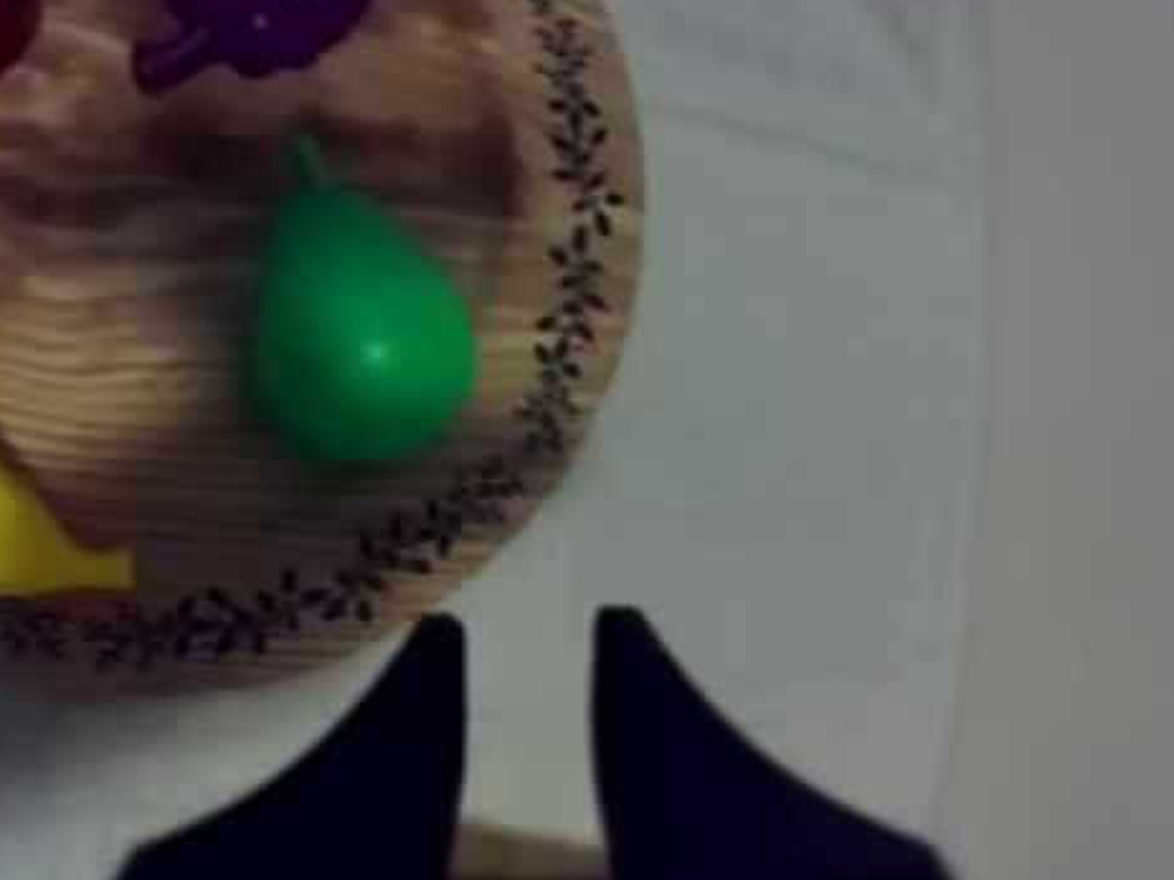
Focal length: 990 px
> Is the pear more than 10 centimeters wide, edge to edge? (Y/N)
N
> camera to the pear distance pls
24.4 centimeters
